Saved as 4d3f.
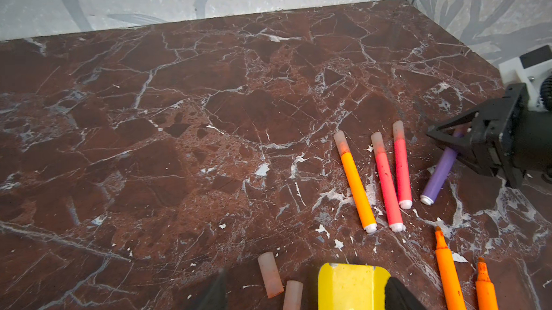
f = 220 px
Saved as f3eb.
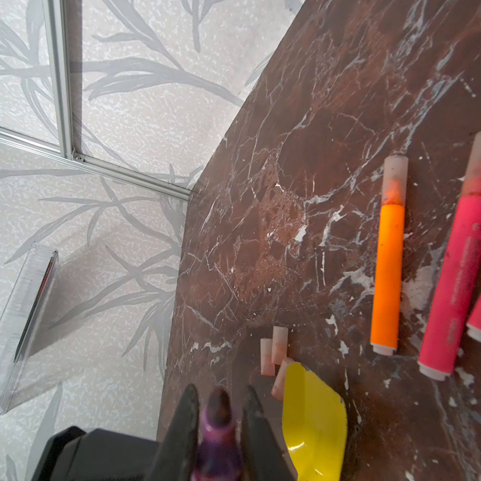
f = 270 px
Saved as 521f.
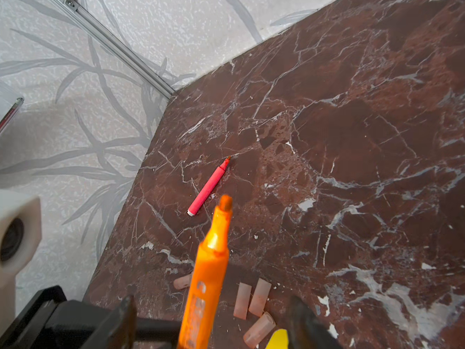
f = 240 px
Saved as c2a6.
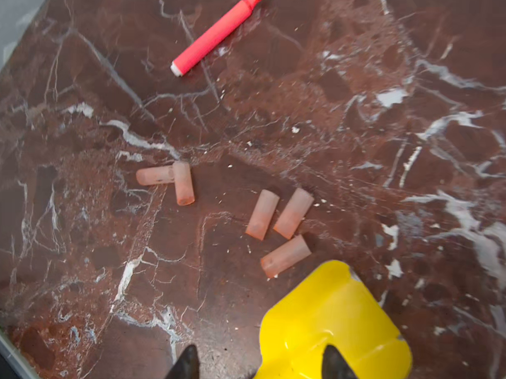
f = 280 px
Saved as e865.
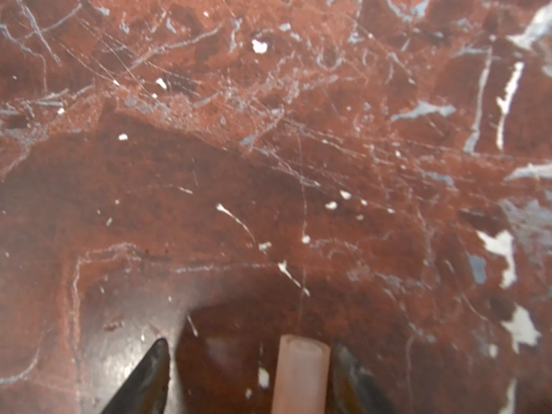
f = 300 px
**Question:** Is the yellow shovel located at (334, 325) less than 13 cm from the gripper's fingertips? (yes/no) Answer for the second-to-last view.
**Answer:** Yes.

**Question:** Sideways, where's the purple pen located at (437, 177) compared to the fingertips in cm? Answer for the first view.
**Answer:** Right: 16.7 cm.

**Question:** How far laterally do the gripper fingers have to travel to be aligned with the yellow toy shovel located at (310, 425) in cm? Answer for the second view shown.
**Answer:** Right: 8.0 cm.

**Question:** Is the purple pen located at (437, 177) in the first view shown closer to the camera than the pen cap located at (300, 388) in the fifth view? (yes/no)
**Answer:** No.

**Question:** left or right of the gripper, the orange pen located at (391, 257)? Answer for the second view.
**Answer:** Right.

